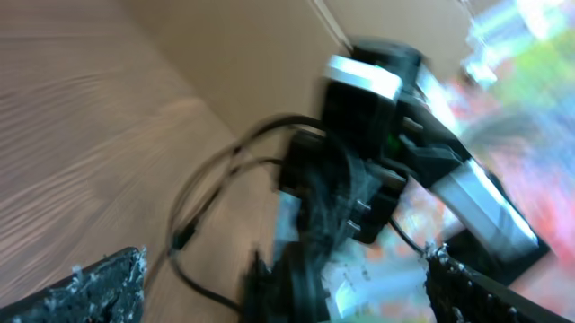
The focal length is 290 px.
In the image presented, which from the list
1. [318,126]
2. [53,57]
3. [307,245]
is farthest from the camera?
[53,57]

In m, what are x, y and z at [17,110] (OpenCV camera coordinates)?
(-0.371, -0.070, 0.396)

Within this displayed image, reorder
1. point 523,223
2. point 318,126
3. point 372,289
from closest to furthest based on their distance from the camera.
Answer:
point 318,126 → point 523,223 → point 372,289

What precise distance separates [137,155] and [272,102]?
47.1 cm

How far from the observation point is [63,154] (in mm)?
414

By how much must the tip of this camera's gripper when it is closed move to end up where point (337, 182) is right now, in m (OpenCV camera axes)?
(0.034, -0.020, 0.103)

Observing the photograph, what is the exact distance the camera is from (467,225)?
1.185 ft

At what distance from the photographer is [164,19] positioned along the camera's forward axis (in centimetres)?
81.4

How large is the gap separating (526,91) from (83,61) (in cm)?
116.4

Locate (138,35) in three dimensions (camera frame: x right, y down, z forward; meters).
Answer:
(-0.415, -0.352, 0.804)

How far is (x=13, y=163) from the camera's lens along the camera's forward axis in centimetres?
35.4

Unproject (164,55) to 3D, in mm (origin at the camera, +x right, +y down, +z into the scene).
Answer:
(-363, -314, 853)

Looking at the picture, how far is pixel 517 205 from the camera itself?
1049mm

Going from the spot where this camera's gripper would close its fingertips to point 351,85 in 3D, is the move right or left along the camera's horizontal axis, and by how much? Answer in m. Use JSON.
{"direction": "right", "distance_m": 0.038}

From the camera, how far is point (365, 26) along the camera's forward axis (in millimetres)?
812

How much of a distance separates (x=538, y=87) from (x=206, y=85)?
100.4 centimetres

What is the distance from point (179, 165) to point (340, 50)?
54.8 centimetres

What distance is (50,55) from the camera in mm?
501

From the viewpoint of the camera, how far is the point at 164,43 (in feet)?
2.756

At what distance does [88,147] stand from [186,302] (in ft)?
0.939

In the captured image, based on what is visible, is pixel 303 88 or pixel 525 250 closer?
pixel 525 250

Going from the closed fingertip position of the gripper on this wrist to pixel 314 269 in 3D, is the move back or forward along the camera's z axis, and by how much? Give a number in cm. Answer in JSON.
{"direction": "forward", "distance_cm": 5.9}

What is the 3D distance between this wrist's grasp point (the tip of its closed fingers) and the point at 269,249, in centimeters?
65.6

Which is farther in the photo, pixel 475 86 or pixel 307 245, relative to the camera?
pixel 475 86

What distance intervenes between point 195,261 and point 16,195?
0.265m

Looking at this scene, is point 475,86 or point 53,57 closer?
point 53,57

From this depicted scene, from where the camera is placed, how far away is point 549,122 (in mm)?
915
